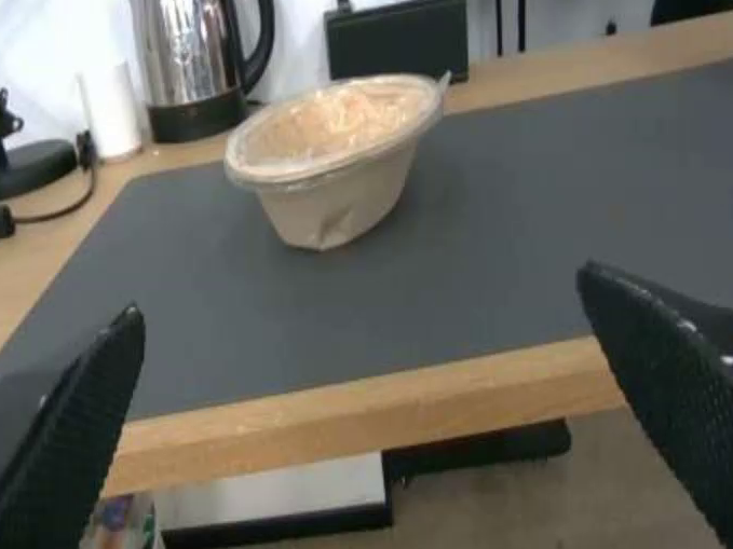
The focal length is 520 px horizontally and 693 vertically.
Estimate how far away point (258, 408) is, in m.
0.248
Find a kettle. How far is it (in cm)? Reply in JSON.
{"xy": [197, 72], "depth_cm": 72.1}
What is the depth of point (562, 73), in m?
0.696
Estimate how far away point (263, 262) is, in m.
0.376
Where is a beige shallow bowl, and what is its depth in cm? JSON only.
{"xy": [312, 175], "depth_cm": 31.9}
